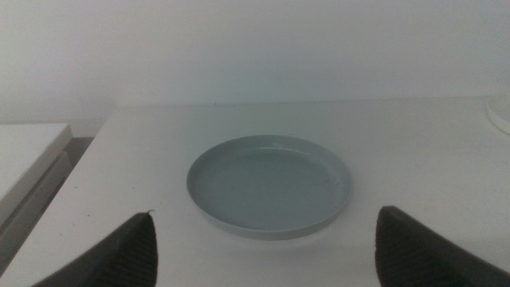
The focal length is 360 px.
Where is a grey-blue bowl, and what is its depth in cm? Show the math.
Location: (269, 185)
Opposite edges: (187, 187), (351, 187)
Span in pixels = 351 - 187 = 164 px
True span ~ 18.1 cm
Depth = focal length * true span / span in pixels = 360 * 18.1 / 164 = 39.7 cm
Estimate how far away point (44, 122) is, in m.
0.629
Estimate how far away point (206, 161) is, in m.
0.450
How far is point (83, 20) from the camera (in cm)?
54.6
